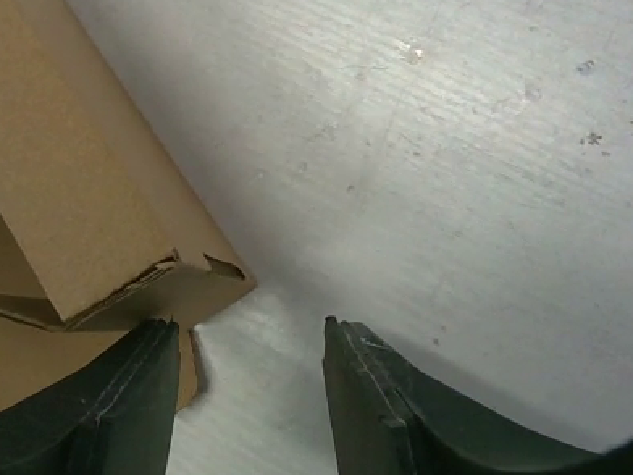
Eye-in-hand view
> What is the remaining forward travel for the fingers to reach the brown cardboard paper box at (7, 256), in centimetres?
4.4
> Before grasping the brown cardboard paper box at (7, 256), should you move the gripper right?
Nope
